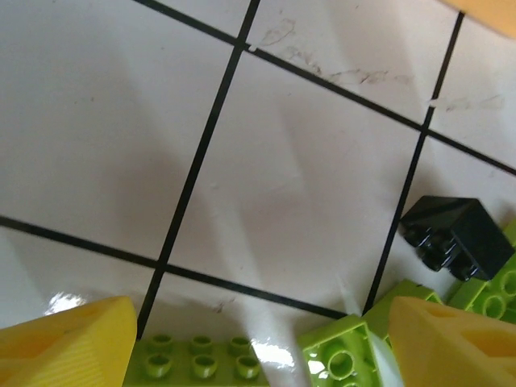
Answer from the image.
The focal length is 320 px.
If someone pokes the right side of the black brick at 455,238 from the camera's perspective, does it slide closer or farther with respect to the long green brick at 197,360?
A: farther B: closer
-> B
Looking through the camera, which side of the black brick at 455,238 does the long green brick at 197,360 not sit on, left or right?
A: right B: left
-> A
